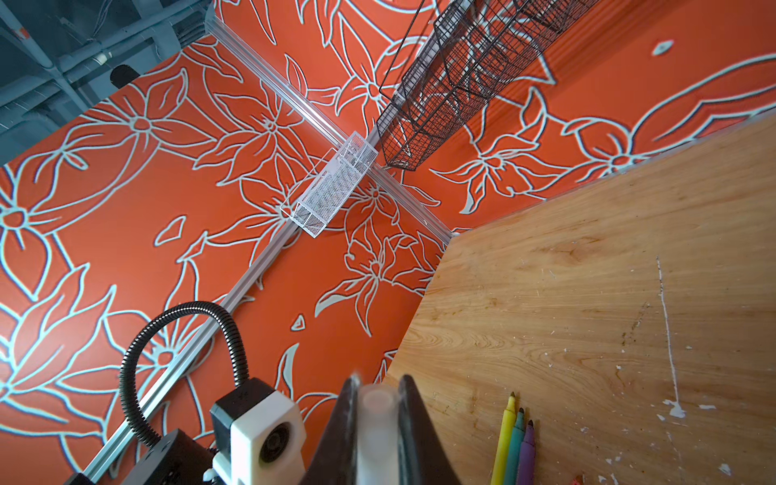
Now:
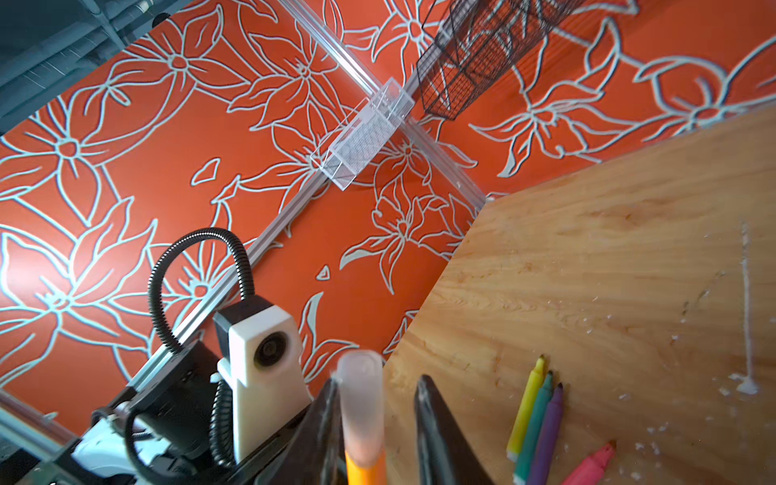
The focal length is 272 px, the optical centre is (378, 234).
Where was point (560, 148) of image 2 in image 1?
[510, 188]
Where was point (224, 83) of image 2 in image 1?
[190, 141]
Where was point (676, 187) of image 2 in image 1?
[605, 226]
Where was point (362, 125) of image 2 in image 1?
[330, 174]
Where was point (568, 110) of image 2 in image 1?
[512, 157]
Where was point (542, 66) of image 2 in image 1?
[486, 122]
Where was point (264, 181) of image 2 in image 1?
[232, 235]
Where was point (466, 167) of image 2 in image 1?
[431, 206]
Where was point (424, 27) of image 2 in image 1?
[382, 89]
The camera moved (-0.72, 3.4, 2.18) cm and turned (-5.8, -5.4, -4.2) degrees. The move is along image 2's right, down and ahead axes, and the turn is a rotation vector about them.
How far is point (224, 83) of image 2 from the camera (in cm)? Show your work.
Match in image 1: (190, 141)
Lens distortion: small, but non-square pixels can throw off triangulation
Estimated depth: about 70.1 cm
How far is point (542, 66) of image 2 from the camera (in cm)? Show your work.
Match in image 1: (486, 122)
Lens distortion: small, but non-square pixels can throw off triangulation
Estimated depth: about 51.2 cm
